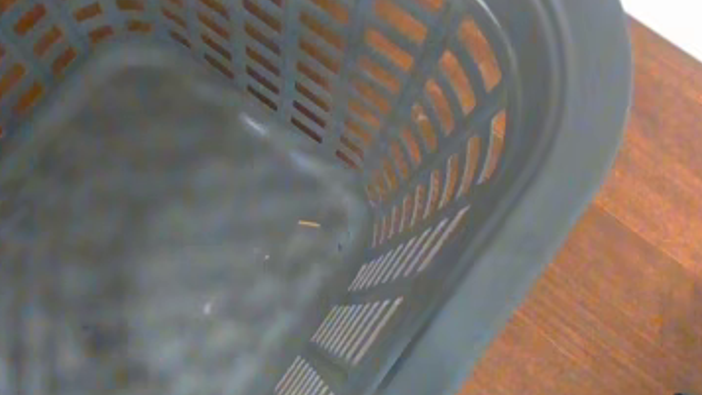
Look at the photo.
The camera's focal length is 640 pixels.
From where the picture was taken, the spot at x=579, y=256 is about 45.4 cm away.
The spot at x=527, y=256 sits 14.7 cm from the camera.
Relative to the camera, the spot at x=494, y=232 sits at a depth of 15.0 cm.
